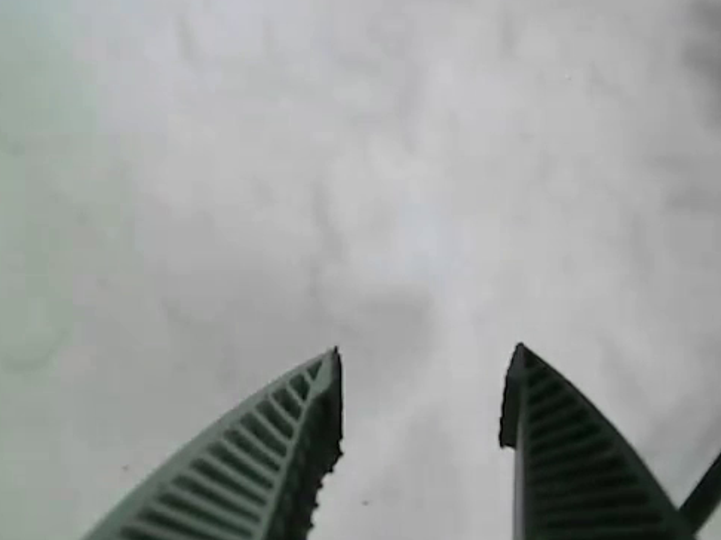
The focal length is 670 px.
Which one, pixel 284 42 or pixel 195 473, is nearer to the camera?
pixel 195 473

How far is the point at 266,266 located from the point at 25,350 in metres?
0.057

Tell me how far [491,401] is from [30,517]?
10.5 centimetres

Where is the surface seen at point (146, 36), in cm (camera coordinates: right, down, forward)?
(-4.3, -4.7, 13.6)

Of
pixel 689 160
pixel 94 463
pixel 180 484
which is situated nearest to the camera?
pixel 180 484

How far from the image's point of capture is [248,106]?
135mm

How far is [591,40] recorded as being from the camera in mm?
125

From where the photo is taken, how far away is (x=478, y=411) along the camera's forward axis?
0.137m

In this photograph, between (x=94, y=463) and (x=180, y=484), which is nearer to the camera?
(x=180, y=484)

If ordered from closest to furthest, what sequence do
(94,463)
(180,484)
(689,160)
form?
(180,484) < (689,160) < (94,463)

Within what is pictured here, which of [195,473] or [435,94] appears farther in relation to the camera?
[435,94]

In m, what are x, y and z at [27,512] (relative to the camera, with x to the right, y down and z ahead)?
(-0.074, 0.054, 0.154)

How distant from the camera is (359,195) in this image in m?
0.134

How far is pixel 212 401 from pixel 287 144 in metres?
0.056

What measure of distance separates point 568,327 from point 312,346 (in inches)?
2.02

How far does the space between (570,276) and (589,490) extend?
0.163ft

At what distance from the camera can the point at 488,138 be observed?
0.130 metres

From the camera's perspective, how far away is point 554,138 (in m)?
0.128

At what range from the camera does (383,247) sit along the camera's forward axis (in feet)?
0.443

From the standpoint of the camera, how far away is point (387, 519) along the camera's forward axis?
14.3cm

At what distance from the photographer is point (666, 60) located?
123 millimetres

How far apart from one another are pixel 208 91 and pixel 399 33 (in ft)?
0.132

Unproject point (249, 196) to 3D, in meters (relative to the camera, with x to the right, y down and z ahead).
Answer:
(-0.023, -0.015, 0.137)
